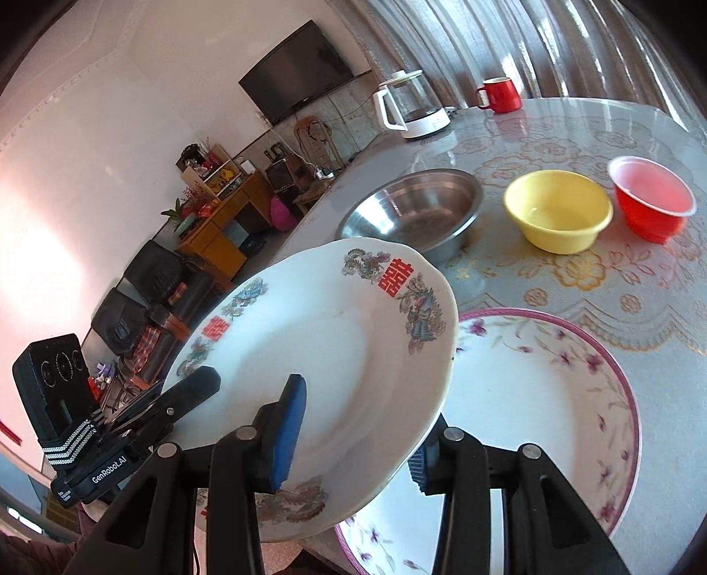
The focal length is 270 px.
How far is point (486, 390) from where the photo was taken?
6.46 inches

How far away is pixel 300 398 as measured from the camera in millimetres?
106

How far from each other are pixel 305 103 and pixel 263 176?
1.100 meters

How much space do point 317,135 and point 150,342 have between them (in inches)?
92.57

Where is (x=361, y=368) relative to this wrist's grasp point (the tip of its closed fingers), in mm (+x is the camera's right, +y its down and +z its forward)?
(6, -6, 10)

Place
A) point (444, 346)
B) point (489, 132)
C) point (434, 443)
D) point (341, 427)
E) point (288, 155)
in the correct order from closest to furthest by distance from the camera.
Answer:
point (434, 443)
point (444, 346)
point (341, 427)
point (489, 132)
point (288, 155)

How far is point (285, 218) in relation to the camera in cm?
267.8

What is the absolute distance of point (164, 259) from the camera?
7.474ft

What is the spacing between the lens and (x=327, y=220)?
0.486 meters

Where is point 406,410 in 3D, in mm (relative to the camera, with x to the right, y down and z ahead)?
(21, 37, 93)

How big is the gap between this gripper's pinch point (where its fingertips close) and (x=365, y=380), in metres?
0.009

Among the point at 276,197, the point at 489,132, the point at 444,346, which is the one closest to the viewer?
the point at 444,346

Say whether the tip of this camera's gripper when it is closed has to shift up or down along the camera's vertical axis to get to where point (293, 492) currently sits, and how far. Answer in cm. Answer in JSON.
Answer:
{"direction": "down", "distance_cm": 4.1}

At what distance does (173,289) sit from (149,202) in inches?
41.99

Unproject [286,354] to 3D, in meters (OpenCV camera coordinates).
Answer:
(-0.041, 0.029, 0.175)

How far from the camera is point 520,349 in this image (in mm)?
165

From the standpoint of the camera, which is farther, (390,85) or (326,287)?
(390,85)

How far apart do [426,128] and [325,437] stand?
25.72 inches

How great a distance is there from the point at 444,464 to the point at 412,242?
0.273 m

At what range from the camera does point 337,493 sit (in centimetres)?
8.4

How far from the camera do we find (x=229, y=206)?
2506 mm

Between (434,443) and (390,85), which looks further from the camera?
(390,85)

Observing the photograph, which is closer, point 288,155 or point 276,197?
point 288,155

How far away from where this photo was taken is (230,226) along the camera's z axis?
2.875m

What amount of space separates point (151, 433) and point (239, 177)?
326.9cm

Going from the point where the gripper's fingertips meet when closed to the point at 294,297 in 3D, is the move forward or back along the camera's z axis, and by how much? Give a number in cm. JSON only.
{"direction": "forward", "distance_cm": 6.4}

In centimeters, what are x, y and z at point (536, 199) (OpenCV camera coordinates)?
(20.1, -11.7, 22.1)
